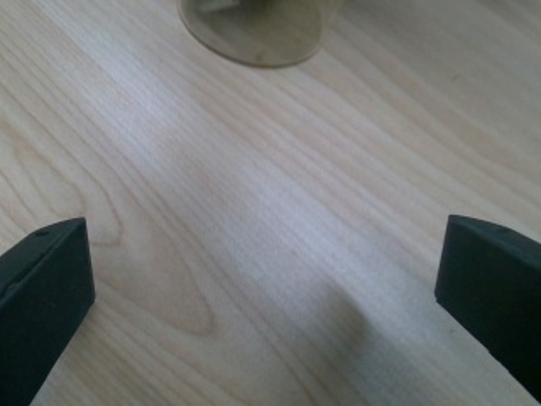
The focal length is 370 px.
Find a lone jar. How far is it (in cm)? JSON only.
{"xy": [256, 29], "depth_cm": 14.9}
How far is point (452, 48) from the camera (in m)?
0.170
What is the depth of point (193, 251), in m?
0.110
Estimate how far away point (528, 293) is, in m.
0.065
